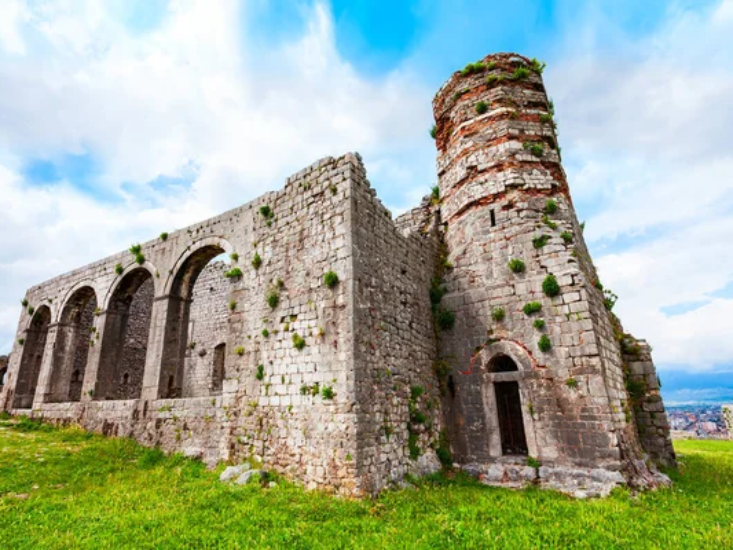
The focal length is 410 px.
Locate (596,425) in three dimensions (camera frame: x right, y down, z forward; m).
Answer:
(4.64, 3.04, 8.46)

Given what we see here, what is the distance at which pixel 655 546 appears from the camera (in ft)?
17.4

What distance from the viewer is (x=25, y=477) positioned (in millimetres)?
8502

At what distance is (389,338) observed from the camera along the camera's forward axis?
30.5ft

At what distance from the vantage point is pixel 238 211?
1197 cm

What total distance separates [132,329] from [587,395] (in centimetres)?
1947

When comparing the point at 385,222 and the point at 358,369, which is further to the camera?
the point at 385,222

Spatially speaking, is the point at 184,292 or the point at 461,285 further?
the point at 184,292

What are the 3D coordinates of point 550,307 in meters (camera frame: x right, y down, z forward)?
(4.21, 0.74, 9.55)

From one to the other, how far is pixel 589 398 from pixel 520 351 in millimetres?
1648

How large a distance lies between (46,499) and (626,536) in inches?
373

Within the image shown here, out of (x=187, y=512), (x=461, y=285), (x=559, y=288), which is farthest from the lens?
(x=461, y=285)

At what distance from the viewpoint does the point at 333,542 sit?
5622 mm

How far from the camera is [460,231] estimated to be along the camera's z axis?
1186 cm

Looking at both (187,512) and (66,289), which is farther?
(66,289)

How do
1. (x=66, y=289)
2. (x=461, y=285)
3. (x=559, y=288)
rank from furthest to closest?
(x=66, y=289)
(x=461, y=285)
(x=559, y=288)

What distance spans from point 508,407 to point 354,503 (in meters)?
4.77

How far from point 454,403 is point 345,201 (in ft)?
18.7

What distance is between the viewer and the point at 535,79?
41.6ft

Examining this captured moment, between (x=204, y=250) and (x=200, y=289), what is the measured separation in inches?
304

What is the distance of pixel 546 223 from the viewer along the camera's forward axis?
34.1 feet

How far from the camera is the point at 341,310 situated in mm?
8531

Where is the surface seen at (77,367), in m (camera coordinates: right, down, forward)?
(-12.51, 4.01, 17.71)
